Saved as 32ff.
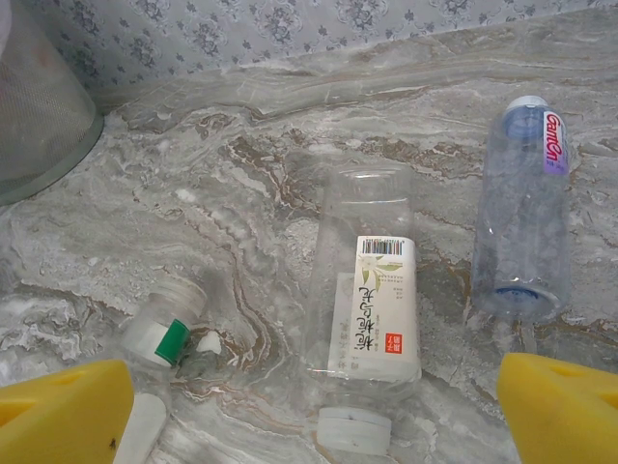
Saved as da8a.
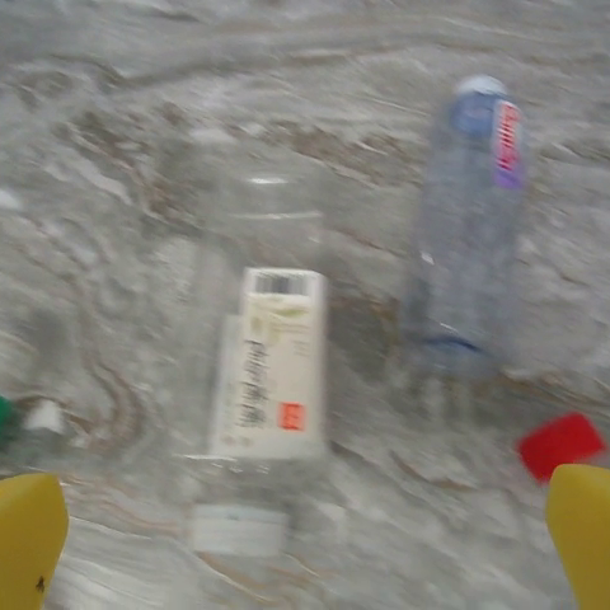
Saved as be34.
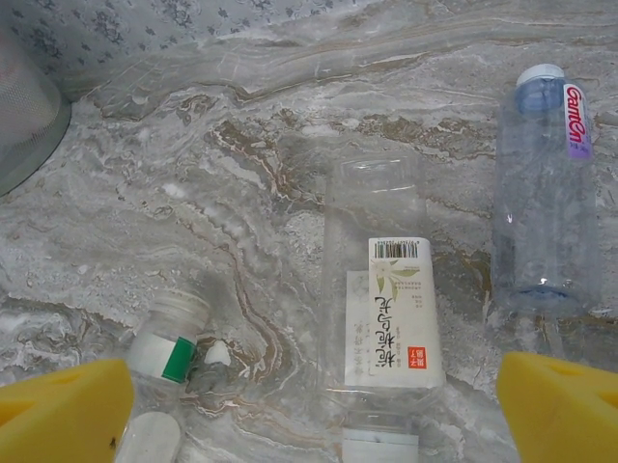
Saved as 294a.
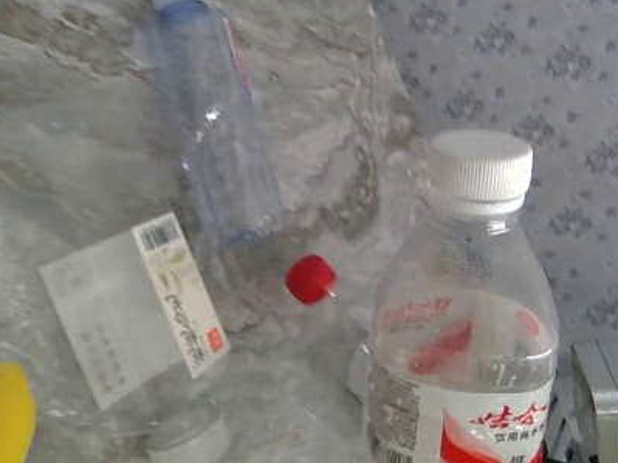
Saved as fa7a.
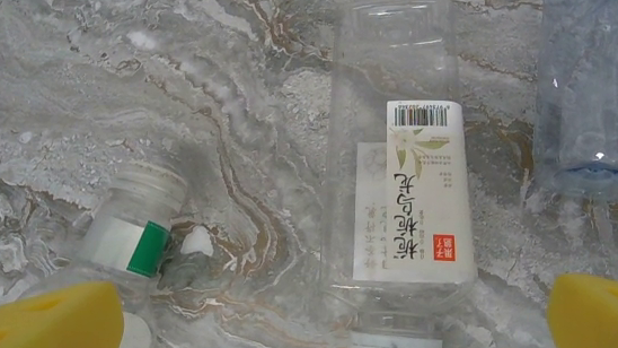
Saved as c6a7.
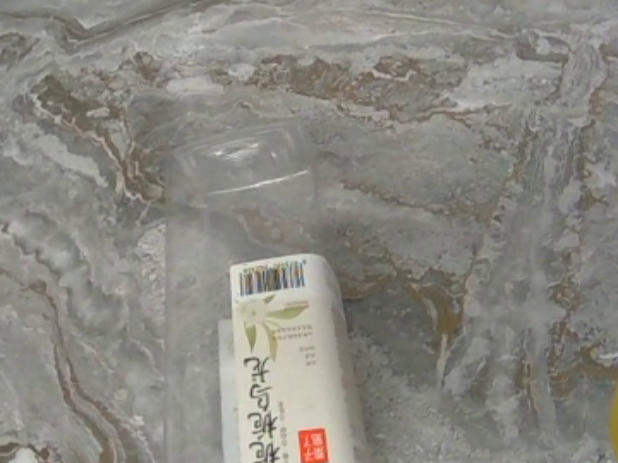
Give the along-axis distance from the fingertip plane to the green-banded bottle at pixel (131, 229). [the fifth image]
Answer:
11.9cm.
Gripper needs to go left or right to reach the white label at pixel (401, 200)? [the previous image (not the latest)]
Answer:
Right.
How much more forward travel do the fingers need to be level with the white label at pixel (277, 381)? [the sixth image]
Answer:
10.8cm.
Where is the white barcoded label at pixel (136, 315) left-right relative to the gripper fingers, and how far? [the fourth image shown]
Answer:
10.8cm left.
